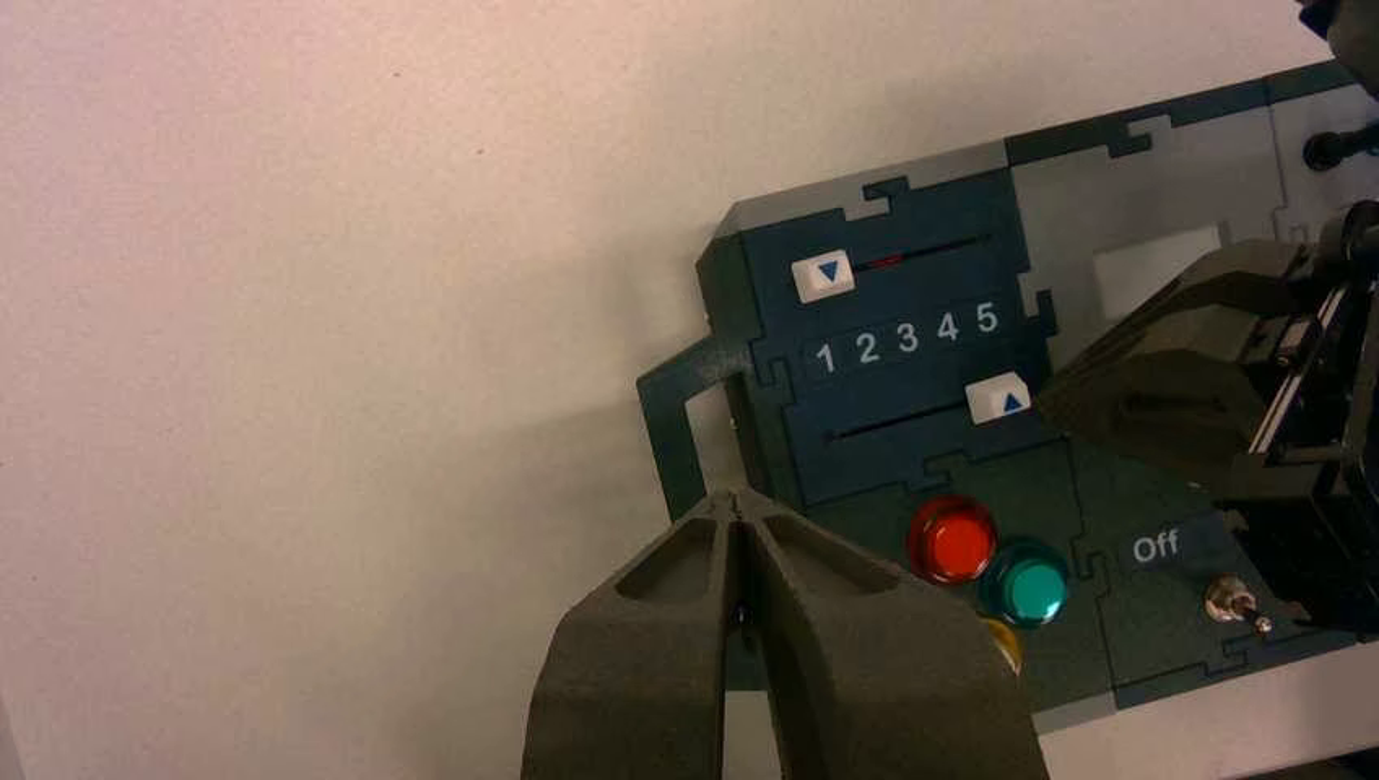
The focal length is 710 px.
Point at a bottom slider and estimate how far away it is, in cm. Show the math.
Location: (996, 402)
Edges: (969, 406), (1026, 388)
Span in pixels = sqrt((1026 - 969)**2 + (406 - 388)**2) = 60 px
Physical span ~ 2.0 cm
Depth = focal length * physical span / span in pixels = 710 * 2.0 / 60 = 23.7 cm
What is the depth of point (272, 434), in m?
0.33
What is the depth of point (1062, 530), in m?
0.26
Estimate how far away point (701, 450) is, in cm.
32.8
